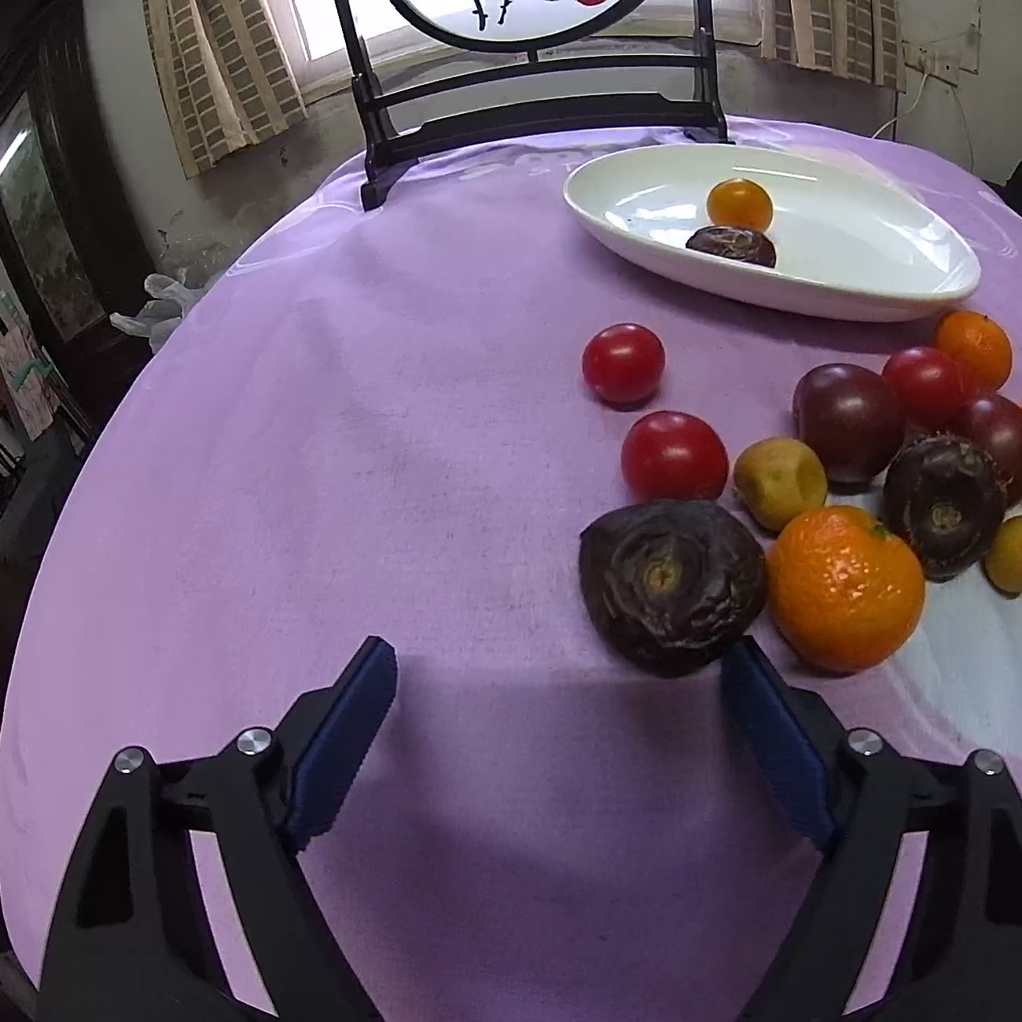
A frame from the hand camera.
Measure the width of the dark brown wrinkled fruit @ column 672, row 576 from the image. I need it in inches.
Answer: 1.7 inches
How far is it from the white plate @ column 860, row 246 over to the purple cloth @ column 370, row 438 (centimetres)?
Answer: 30.0 centimetres
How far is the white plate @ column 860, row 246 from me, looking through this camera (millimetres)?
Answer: 224 millimetres
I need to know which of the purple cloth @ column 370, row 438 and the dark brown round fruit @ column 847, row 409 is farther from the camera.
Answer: The purple cloth
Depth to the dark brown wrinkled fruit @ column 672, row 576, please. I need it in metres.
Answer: 0.108 metres
